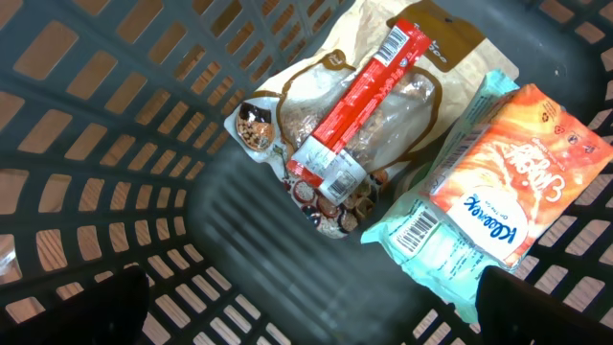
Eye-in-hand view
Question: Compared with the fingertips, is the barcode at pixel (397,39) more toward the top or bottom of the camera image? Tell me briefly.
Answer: The barcode at pixel (397,39) is closer to the top edge than the fingertips.

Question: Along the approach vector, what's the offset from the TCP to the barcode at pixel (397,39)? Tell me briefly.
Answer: 8.3 inches.

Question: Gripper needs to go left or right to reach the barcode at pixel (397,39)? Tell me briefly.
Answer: For the barcode at pixel (397,39), it's right.

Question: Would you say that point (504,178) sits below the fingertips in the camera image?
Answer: No.

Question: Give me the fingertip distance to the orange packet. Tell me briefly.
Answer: 4.9 inches.

